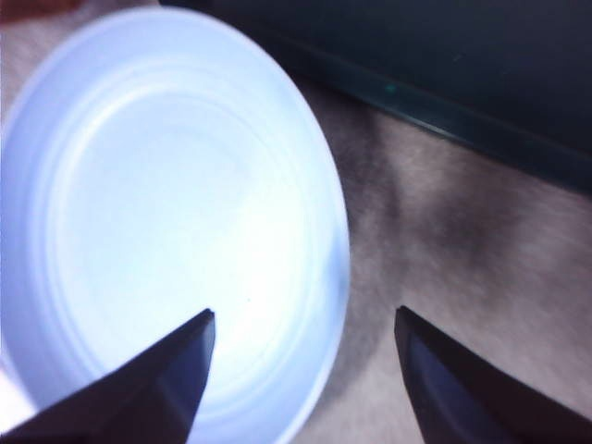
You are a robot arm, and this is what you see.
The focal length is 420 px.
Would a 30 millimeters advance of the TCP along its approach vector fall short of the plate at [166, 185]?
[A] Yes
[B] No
[A]
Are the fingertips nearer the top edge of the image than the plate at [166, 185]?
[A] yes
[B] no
[B]
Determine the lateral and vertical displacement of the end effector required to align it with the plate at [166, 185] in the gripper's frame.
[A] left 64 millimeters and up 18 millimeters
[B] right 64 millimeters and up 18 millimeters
[A]
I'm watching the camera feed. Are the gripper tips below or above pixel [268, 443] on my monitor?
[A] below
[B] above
[B]
